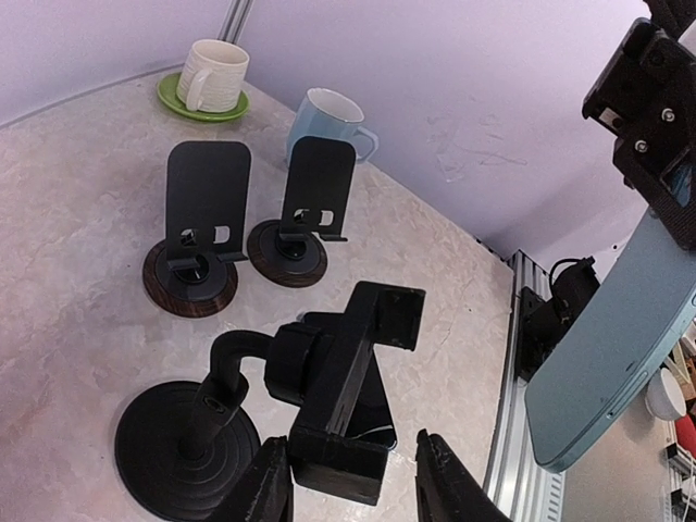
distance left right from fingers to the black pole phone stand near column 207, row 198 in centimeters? 11.0 cm to the left
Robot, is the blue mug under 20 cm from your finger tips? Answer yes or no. no
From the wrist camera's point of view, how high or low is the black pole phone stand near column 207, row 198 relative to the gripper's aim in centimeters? 0.7 cm up
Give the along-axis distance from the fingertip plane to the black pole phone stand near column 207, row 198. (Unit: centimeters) ~21.3 cm
